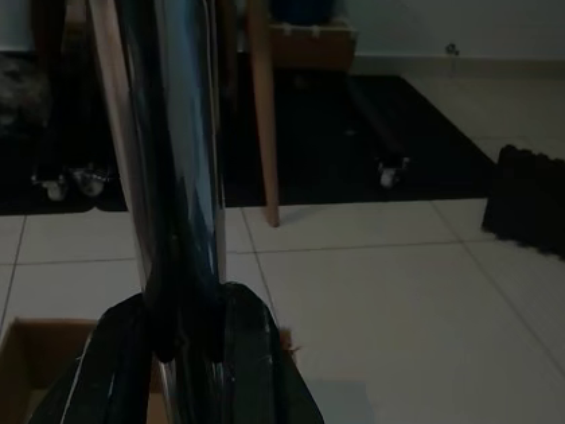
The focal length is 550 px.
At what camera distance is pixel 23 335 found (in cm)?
86.8

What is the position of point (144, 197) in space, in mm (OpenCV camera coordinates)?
(-21, -2, 83)

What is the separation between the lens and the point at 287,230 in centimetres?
144.5

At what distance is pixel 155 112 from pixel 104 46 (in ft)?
0.037

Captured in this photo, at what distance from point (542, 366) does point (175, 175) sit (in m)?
1.294

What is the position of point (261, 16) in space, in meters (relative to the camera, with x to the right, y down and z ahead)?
(-0.046, -0.422, 1.198)

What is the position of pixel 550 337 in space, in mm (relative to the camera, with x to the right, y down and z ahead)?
(611, 288, 1265)

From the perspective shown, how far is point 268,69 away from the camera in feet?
4.127

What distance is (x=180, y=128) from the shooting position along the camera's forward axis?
0.261 ft

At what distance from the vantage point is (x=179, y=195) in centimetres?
8.3

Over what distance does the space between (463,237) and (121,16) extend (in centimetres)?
155.0

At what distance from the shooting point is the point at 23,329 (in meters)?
0.859

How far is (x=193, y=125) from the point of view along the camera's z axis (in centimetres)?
8.0

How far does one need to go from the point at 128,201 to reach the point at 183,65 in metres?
0.024

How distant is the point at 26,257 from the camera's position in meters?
1.226

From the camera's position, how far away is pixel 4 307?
1.095m
